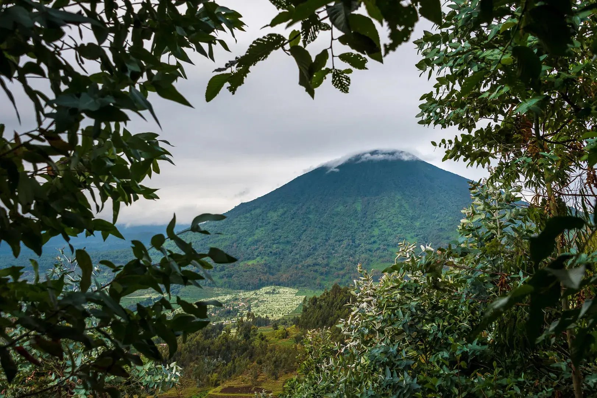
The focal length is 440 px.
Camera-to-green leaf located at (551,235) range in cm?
About 73.2 cm.
